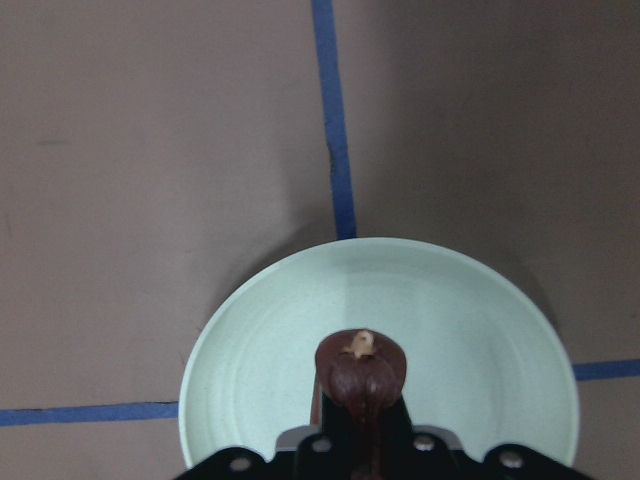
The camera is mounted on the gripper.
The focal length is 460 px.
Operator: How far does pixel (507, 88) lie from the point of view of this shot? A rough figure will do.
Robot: 22cm.
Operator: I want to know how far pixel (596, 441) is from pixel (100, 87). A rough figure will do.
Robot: 32cm.
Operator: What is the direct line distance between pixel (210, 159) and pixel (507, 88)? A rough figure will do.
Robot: 15cm.
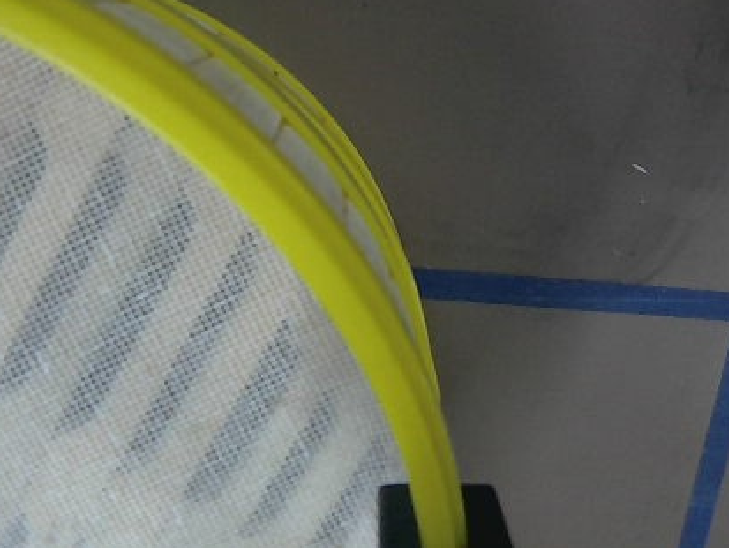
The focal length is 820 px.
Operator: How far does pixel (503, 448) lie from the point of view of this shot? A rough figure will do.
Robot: 28cm.
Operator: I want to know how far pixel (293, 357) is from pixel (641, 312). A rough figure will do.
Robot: 15cm.
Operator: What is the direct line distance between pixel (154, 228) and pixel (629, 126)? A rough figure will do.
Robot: 16cm.
